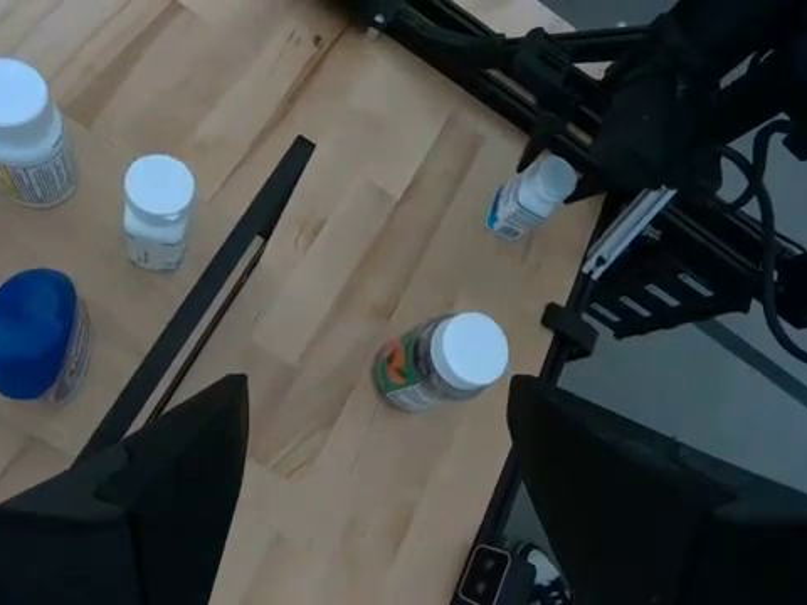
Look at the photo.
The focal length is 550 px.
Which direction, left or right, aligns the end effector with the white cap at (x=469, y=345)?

right

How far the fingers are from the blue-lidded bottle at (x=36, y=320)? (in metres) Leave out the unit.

0.226

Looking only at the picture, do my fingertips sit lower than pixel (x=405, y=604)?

no

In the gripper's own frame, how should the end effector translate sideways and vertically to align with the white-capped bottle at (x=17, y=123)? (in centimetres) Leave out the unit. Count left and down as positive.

+18.2, -4.9

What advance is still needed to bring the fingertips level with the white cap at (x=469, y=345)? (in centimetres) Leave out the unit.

23.6

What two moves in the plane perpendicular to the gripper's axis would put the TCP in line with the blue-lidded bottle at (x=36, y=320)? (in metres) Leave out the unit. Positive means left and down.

+0.160, +0.042

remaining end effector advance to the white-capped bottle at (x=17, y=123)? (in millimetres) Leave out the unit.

209

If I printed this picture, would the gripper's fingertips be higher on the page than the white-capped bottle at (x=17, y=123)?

no

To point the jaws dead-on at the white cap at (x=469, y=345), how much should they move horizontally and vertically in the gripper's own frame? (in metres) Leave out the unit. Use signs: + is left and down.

-0.078, +0.092

